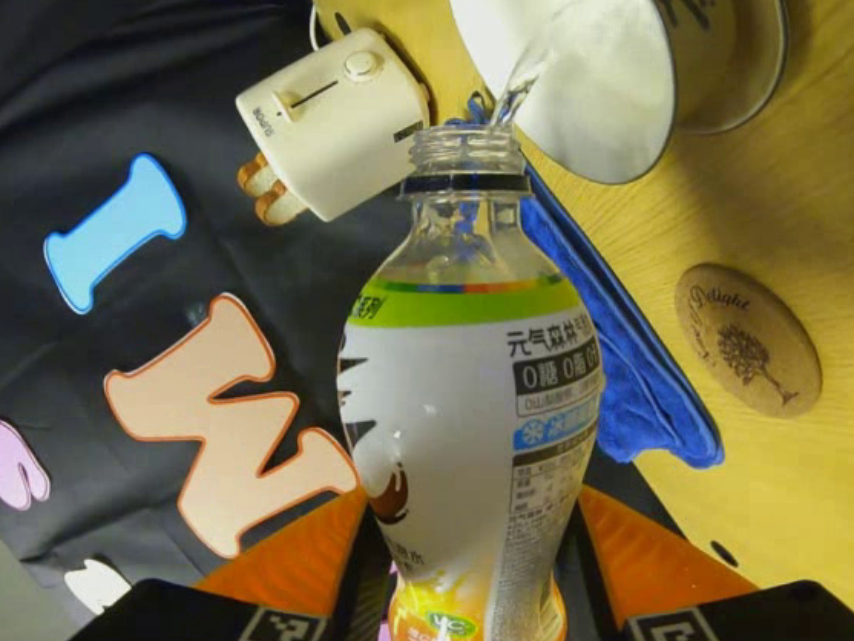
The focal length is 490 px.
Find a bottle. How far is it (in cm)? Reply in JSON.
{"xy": [469, 361], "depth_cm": 8.5}
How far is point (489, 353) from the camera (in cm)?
8.5
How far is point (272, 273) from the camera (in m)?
0.645
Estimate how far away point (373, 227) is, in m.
0.664
